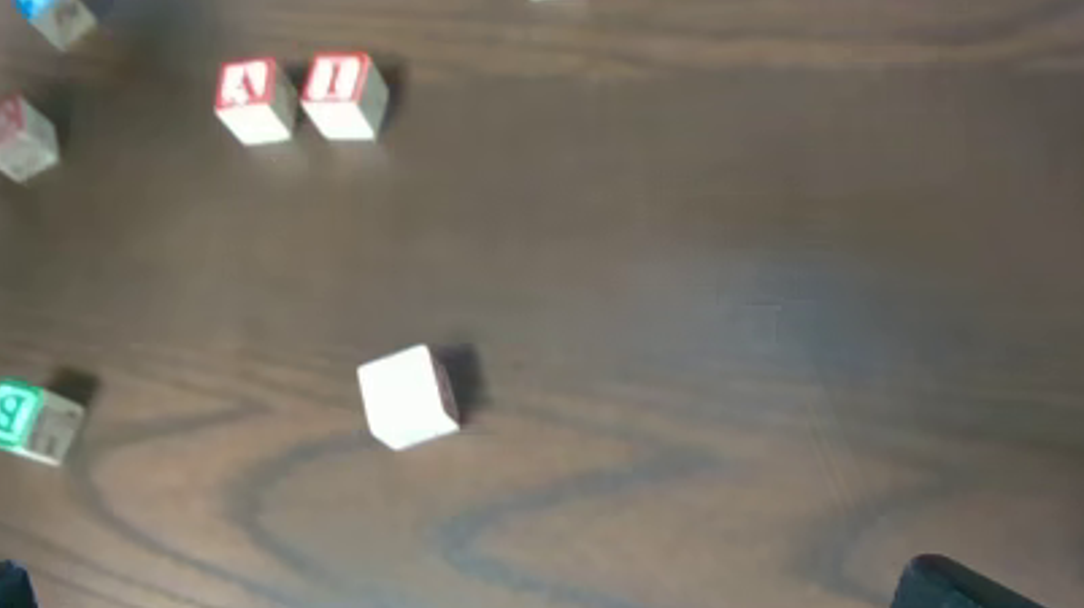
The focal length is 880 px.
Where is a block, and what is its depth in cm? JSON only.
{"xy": [401, 379], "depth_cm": 35.4}
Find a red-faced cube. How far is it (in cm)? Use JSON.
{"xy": [258, 95], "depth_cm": 43.8}
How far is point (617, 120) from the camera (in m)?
0.41
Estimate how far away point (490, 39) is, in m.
0.45
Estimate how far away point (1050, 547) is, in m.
0.29
